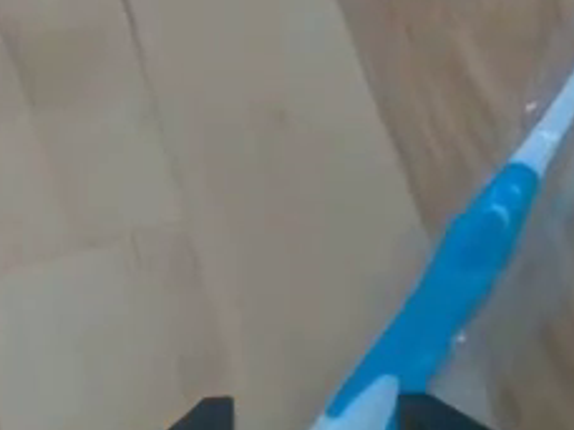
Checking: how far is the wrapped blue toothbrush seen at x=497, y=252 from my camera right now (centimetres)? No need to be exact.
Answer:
Approximately 15 cm
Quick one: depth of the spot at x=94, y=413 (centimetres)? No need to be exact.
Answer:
Approximately 15 cm
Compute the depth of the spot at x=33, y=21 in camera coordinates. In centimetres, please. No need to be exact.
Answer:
Approximately 18 cm
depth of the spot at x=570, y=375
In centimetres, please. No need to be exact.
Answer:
Approximately 15 cm
